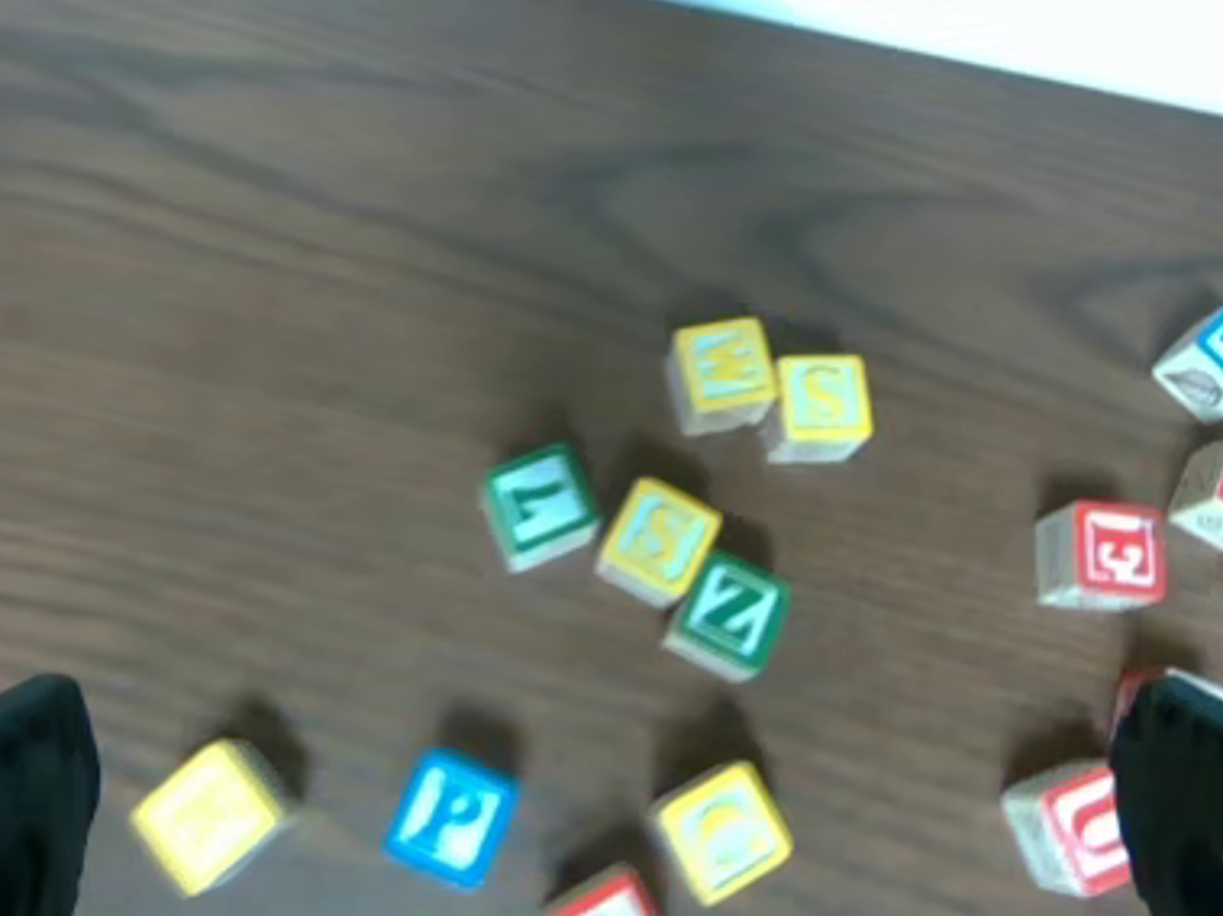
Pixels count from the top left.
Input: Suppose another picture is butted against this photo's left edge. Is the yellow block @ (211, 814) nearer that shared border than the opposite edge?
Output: yes
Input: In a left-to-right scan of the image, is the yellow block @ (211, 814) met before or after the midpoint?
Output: before
